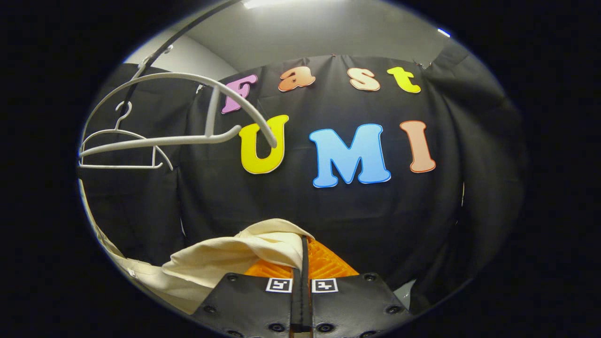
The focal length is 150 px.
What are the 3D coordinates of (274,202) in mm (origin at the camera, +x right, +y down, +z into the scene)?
(-116, 146, 625)

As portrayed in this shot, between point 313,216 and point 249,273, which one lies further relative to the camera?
point 313,216

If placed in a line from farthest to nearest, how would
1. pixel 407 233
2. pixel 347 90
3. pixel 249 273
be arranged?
pixel 347 90 → pixel 407 233 → pixel 249 273

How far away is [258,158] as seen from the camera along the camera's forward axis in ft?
2.23

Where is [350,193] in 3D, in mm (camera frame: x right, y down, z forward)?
(192, 93, 570)

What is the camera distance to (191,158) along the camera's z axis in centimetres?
75.6

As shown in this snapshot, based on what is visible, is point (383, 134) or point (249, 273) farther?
point (383, 134)

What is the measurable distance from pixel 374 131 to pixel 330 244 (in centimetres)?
58.3

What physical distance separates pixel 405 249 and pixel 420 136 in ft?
1.99

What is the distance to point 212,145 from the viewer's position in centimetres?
74.2

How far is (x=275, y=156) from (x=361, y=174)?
380 mm

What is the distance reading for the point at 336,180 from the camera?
589 mm

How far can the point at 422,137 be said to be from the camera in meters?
0.52

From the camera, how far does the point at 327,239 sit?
559 millimetres

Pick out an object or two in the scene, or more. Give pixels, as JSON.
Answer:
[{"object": "garment", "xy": [235, 258]}, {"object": "black rail", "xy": [164, 47]}]

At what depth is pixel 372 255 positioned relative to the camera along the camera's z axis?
51.3 cm

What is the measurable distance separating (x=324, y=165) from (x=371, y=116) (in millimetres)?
342

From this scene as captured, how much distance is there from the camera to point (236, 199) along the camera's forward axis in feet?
2.18
